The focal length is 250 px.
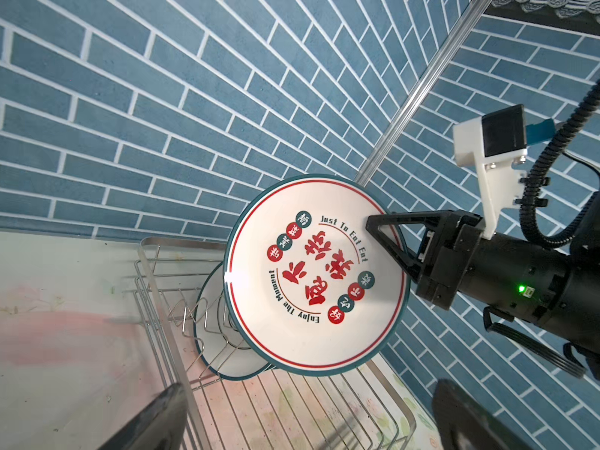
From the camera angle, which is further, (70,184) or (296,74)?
(296,74)

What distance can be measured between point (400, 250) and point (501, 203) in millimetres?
81

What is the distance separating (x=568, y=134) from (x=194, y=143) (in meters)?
0.513

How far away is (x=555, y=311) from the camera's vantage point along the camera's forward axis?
14.7 centimetres

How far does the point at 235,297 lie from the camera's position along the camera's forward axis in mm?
246

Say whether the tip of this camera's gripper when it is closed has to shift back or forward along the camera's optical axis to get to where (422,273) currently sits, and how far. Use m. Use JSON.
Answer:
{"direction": "forward", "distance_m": 0.102}

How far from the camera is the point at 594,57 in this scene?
21.69 inches

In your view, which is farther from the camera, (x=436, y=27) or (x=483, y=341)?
(x=436, y=27)

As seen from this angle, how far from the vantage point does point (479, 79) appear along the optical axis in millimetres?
690

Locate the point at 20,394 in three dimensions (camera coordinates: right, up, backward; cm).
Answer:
(-29.0, -16.4, -25.8)

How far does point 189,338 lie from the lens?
1.324 ft

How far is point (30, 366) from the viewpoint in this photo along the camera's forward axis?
28.1cm

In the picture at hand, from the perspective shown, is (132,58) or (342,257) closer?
(342,257)

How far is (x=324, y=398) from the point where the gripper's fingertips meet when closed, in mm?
444

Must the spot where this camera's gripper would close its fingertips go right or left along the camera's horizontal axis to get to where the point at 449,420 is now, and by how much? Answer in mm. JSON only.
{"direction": "right", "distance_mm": 46}

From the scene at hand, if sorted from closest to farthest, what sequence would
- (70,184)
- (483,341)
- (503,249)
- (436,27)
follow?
(503,249), (70,184), (483,341), (436,27)

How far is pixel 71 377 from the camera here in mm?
292

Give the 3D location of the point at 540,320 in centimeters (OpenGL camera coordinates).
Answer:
(15.7, -5.8, -15.4)

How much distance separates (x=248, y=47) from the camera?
1.515 feet

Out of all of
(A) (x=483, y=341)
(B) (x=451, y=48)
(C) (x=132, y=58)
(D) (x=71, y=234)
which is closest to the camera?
(C) (x=132, y=58)

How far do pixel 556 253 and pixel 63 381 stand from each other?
0.486 meters

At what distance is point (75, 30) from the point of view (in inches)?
13.58

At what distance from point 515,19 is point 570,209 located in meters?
0.467

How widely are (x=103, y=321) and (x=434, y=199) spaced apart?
2.570 feet

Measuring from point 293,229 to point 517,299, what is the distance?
189mm

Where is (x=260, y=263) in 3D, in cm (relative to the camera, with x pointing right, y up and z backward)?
(-4.0, -3.8, -25.8)

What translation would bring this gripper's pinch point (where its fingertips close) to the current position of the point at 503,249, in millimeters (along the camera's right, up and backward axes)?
(138, 42, -79)
